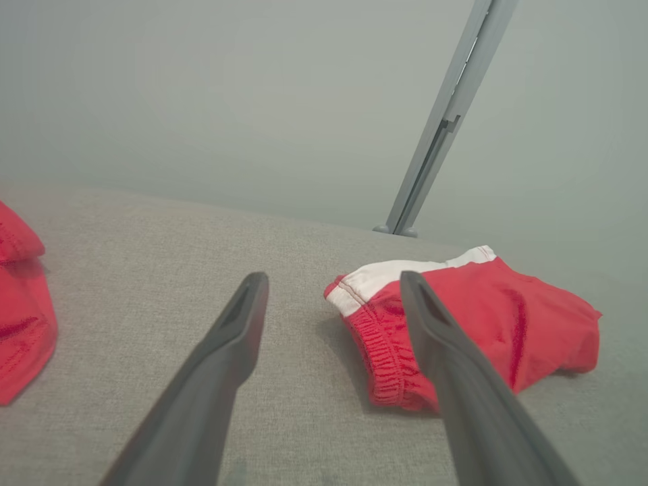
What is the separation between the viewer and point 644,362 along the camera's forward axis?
32.8 cm

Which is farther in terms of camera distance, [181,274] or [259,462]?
[181,274]

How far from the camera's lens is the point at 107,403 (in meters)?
0.172

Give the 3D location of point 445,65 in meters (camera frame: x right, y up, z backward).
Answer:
(0.218, 0.318, -0.589)

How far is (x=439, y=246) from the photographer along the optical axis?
45.9cm

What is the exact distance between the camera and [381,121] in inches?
24.65

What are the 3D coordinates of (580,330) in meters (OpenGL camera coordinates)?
(0.213, -0.073, -0.258)

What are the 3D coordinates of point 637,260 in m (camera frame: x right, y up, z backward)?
(0.931, -0.051, -0.907)

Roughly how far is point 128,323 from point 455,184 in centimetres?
68.4

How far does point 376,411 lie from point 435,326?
15.2cm

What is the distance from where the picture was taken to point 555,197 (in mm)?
764

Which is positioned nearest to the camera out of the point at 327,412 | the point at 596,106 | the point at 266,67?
the point at 327,412

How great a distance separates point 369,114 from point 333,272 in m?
0.405

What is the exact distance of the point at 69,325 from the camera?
0.205 metres

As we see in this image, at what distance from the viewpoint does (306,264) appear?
322mm

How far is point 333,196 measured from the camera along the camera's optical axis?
69.7cm

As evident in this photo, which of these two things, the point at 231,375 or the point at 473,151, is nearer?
the point at 231,375

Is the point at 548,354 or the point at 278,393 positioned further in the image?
the point at 548,354

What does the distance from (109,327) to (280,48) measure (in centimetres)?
49.6

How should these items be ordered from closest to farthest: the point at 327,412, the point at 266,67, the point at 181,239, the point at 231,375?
the point at 231,375, the point at 327,412, the point at 181,239, the point at 266,67

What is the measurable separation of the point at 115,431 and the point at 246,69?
541 millimetres

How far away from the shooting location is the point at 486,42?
1.898 feet

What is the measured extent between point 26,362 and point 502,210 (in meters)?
0.850
